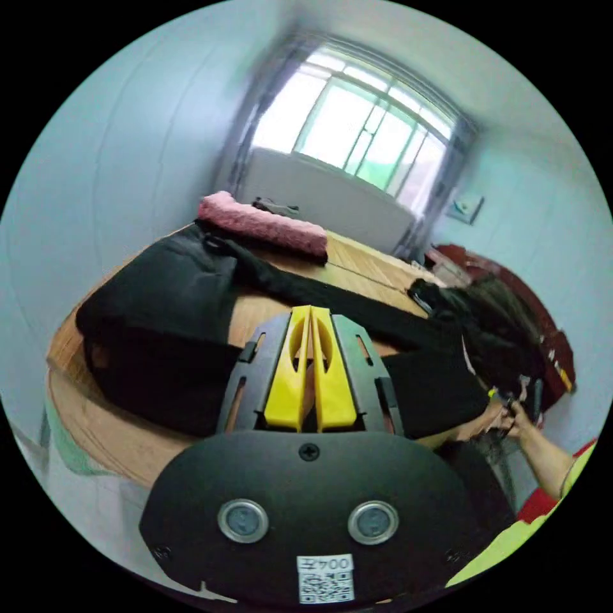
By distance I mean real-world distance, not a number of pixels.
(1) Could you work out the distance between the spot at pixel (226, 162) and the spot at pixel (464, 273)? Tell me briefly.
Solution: About 10 feet apart.
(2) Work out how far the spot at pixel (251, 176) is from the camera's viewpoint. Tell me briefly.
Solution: Maybe 6 feet.
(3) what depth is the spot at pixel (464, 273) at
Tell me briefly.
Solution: Roughly 5 feet from the viewpoint.
